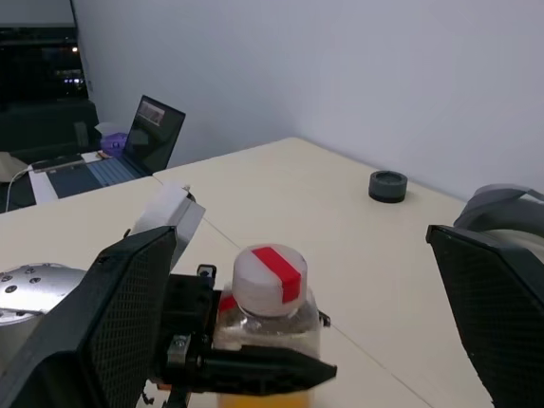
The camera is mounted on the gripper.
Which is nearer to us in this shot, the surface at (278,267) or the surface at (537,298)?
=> surface at (537,298)
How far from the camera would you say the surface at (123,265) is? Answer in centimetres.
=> 7.2
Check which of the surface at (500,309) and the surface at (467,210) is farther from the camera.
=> surface at (467,210)
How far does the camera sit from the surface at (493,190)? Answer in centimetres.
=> 46.4
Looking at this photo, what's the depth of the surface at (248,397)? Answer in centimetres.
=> 18.8
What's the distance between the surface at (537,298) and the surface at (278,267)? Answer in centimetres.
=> 12.3
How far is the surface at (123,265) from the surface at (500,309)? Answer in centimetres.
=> 7.4
